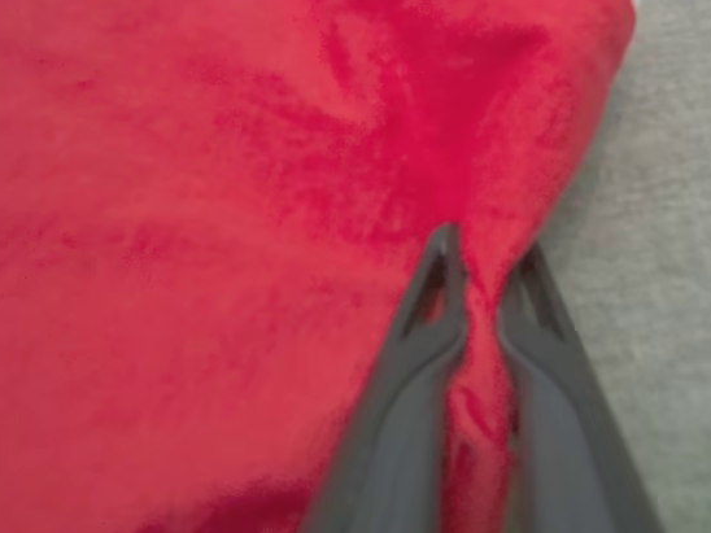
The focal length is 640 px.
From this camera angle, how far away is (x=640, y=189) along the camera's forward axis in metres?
0.107

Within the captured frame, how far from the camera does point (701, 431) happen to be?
0.282 ft

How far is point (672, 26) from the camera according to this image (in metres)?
0.123

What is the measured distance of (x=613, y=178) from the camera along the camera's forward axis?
0.110 metres

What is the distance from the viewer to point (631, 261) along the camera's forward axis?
10.1 centimetres

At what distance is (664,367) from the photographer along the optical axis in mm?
92

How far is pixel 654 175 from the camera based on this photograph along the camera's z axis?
10.7 centimetres

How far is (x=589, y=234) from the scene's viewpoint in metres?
0.106

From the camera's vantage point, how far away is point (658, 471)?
0.086 m
